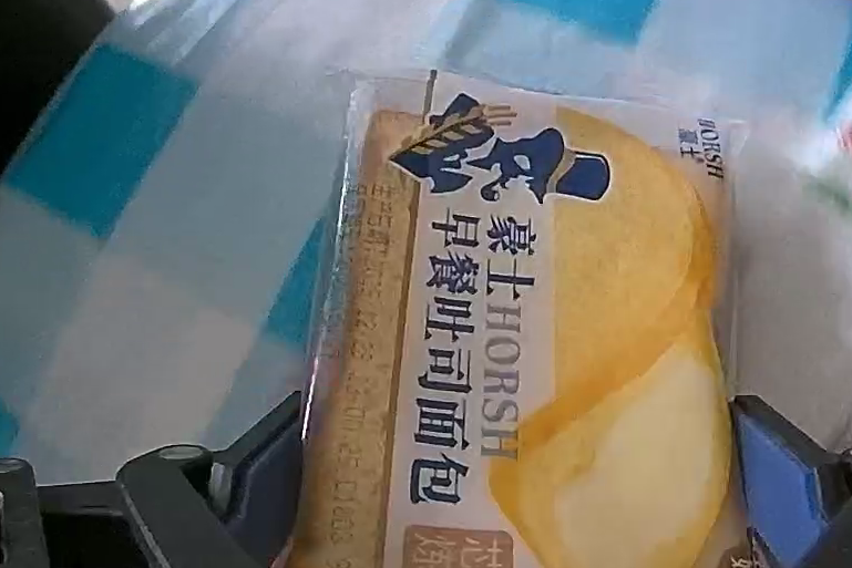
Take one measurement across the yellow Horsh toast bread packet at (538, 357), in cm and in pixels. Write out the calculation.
Physical size ~ 6.3 cm
Endpoints: (314, 363), (717, 353)
Size in pixels = sqrt((717 - 314)**2 + (363 - 353)**2) = 403 px
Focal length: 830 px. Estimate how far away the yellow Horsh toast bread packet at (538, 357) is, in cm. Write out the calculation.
Depth = focal length * physical size / size in pixels = 830 * 6.3 / 403 = 13.0 cm
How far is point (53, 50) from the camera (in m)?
0.24
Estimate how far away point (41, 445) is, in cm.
19.4
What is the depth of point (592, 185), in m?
0.13
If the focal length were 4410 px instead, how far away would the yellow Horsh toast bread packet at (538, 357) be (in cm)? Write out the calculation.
Depth = focal length * physical size / size in pixels = 4410 * 6.3 / 403 = 68.9 cm
